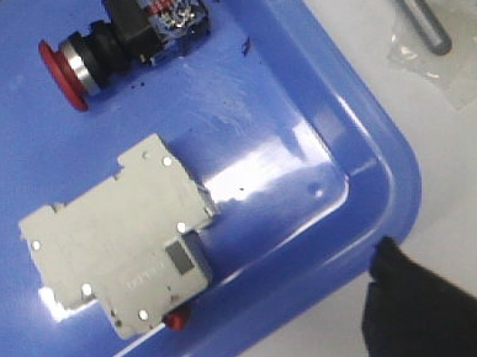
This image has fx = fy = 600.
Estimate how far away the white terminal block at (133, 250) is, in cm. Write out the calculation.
Physical size ≈ 6.1 cm
Endpoints: (92, 187), (173, 310)
Size in pixels = √((173 − 92)² + (310 − 187)²) = 147 px
Depth = focal length × physical size / size in pixels = 600 × 6.1 / 147 = 24.9 cm
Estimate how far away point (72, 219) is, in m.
0.258
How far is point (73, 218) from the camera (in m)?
0.258
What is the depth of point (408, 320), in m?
0.091
